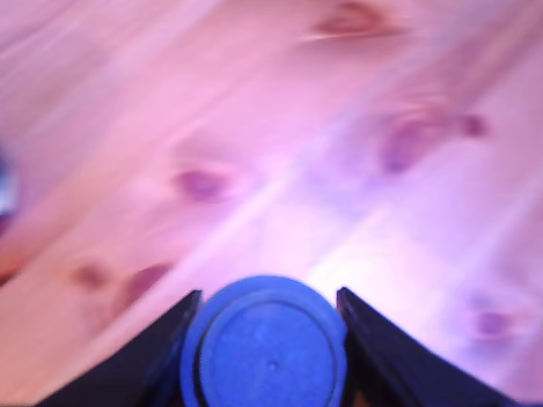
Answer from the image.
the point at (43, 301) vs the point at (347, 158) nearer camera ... the point at (43, 301)
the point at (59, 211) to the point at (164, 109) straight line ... 7.3 cm
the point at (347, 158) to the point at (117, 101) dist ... 12.2 cm
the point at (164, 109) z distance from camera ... 26.7 cm
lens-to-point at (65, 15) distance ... 27.4 cm
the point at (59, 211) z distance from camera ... 24.5 cm
